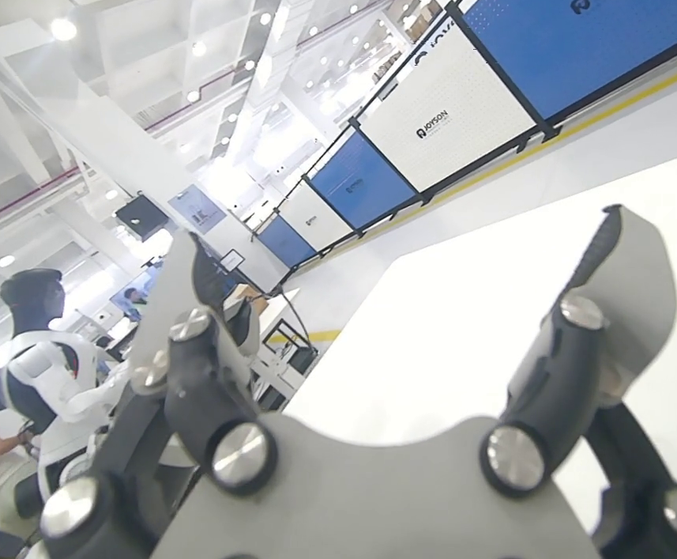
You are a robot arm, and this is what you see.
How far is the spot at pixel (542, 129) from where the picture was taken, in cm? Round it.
Close to 210 cm.
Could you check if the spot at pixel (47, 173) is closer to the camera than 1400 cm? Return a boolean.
True
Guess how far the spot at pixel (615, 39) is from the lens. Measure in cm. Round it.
151 cm, roughly.
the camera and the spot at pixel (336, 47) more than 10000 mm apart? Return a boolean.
False
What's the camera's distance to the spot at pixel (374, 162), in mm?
Estimated at 3391 mm.
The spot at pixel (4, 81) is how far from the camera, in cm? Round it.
About 411 cm from the camera.
